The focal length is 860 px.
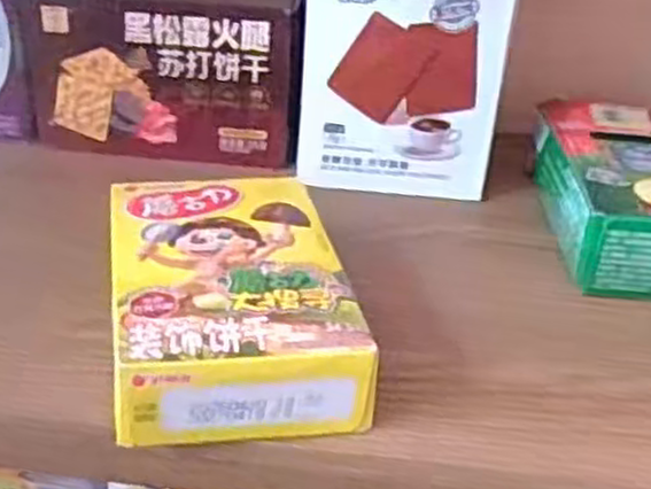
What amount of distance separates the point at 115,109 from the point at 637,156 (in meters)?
0.27

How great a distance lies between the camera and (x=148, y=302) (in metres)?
0.29

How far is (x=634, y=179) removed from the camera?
0.40 m

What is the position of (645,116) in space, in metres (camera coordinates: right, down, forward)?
(0.167, -0.067, 0.465)

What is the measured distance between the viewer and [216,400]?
27.6 cm

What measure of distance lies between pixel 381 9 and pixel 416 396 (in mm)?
192

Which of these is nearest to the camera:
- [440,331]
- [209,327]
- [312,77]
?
[209,327]

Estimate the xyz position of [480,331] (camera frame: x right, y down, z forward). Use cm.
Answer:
(6.3, 3.6, 35.6)

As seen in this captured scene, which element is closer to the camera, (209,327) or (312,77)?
(209,327)

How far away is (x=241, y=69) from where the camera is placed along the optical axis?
0.45m

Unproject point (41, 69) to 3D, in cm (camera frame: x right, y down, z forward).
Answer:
(-15.4, -9.5, 45.9)

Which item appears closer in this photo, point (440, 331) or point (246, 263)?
point (246, 263)

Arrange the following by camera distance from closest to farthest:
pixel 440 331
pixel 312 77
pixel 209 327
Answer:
pixel 209 327 < pixel 440 331 < pixel 312 77

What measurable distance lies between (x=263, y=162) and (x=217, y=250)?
16.4cm

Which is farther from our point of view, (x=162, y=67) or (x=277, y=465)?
(x=162, y=67)

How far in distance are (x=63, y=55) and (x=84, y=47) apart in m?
0.01

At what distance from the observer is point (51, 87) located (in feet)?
1.52

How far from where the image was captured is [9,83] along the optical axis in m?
0.47

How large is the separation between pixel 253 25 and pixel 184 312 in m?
0.20

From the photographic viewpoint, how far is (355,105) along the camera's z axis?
0.43 metres

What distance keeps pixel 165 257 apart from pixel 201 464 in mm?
77

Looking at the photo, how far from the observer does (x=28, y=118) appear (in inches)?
18.88

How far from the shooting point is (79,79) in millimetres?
456
